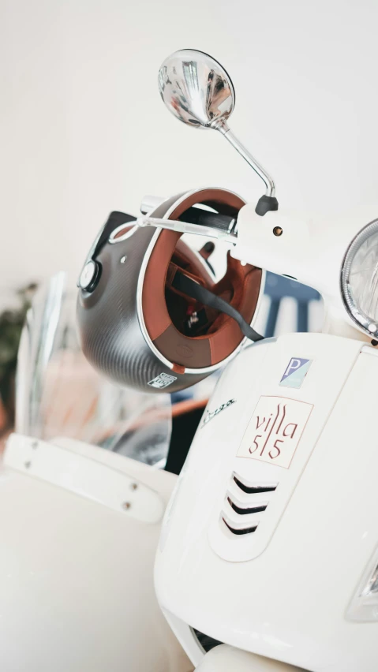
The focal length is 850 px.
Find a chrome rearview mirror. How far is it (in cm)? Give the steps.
Location: (207, 104)
Opposite edges: (173, 54), (277, 208)
Span in pixels = √((277 - 173)² + (208 - 54)²) = 186 px
True span ≈ 20.0 cm
Depth = focal length × true span / span in pixels = 850 × 20.0 / 186 = 91.4 cm
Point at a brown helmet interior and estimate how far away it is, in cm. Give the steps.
Location: (181, 306)
Opposite edges: (189, 367), (205, 189)
Span in pixels = √((205 - 189)² + (367 - 189)²) = 179 px
True span ≈ 23.2 cm
Depth = focal length × true span / span in pixels = 850 × 23.2 / 179 = 110.2 cm
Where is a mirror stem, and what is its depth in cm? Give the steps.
Location: (248, 158)
Opposite edges: (220, 124), (275, 193)
Span in pixels = √((275 - 220)² + (193 - 124)²) = 88 px
True span ≈ 9.7 cm
Depth = focal length × true span / span in pixels = 850 × 9.7 / 88 = 93.7 cm
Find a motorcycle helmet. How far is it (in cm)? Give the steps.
Location: (164, 300)
Opposite edges: (123, 384), (218, 188)
Span in pixels = √((218 - 123)² + (384 - 188)²) = 218 px
True span ≈ 27.7 cm
Depth = focal length × true span / span in pixels = 850 × 27.7 / 218 = 108.0 cm
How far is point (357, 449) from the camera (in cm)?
84.2
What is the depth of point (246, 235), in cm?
94.9
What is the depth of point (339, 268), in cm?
89.6
